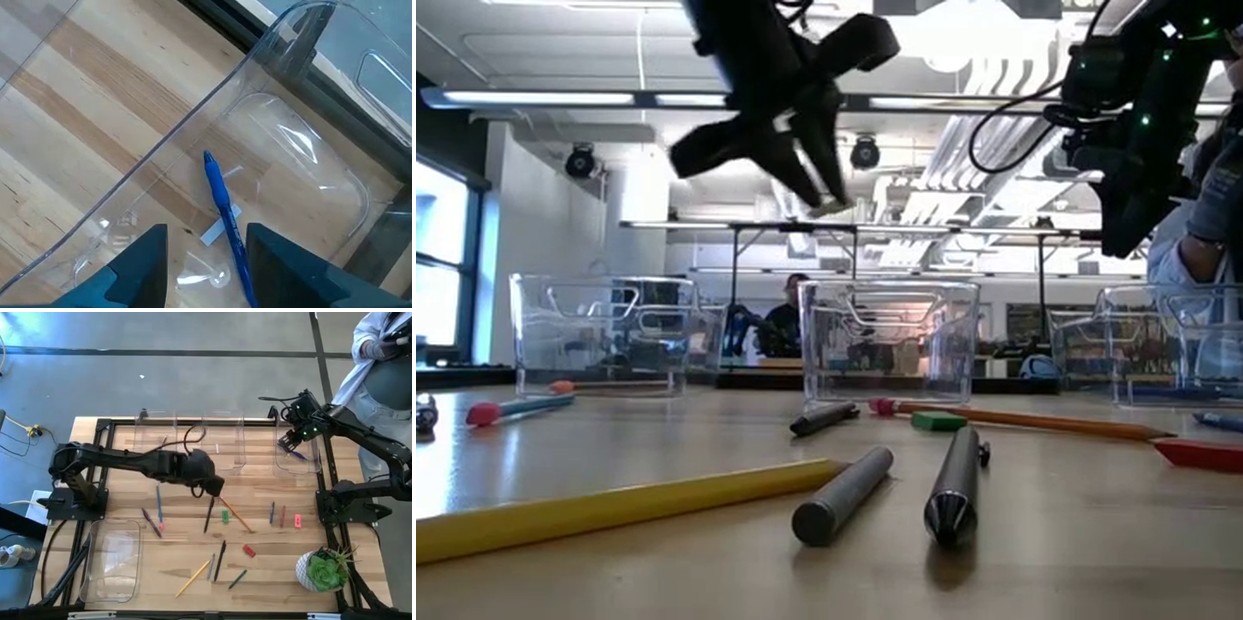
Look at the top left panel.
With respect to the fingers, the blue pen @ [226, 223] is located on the right.
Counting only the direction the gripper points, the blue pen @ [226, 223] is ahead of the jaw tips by 13.3 cm.
